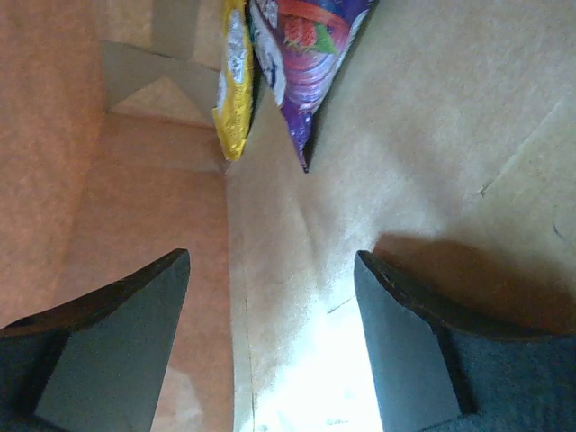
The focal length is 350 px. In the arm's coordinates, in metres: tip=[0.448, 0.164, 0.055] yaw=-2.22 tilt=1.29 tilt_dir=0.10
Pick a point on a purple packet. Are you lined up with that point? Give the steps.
Purple packet: at (302, 36)
Where the gripper would land if lowered straight down: (349, 252)
Error right in the image ≈ -0.004 m
Error up in the image ≈ 0.096 m
Image right, in the arm's axes = (cos(yaw), sin(yaw)) = (cos(-2.22), sin(-2.22)) = (-0.605, -0.797)
Image up, in the arm's axes = (-sin(yaw), cos(yaw)) = (0.797, -0.605)
Move = error right * image right + error up * image up = -0.004 * (-0.605, -0.797) + 0.096 * (0.797, -0.605) = (0.079, -0.055) m
Goal = tip + move = (0.448, 0.164) + (0.079, -0.055) = (0.527, 0.109) m
Distance to move = sqrt(0.079^2 + (-0.055)^2) = 0.096 m
Lined up (within 0.02 m)? 0.096 >= 0.02, so no
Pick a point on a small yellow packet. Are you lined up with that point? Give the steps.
Small yellow packet: at (232, 112)
Where the gripper would land if lowered straight down: (349, 252)
Error right in the image ≈ -0.127 m
Error up in the image ≈ 0.087 m
Image right, in the arm's axes = (cos(yaw), sin(yaw)) = (cos(-2.22), sin(-2.22)) = (-0.605, -0.797)
Image up, in the arm's axes = (-sin(yaw), cos(yaw)) = (0.797, -0.605)
Move = error right * image right + error up * image up = -0.127 * (-0.605, -0.797) + 0.087 * (0.797, -0.605) = (0.146, 0.049) m
Goal = tip + move = (0.448, 0.164) + (0.146, 0.049) = (0.594, 0.213) m
Distance to move = sqrt(0.146^2 + 0.049^2) = 0.154 m
Lined up (within 0.02 m)? 0.154 >= 0.02, so no
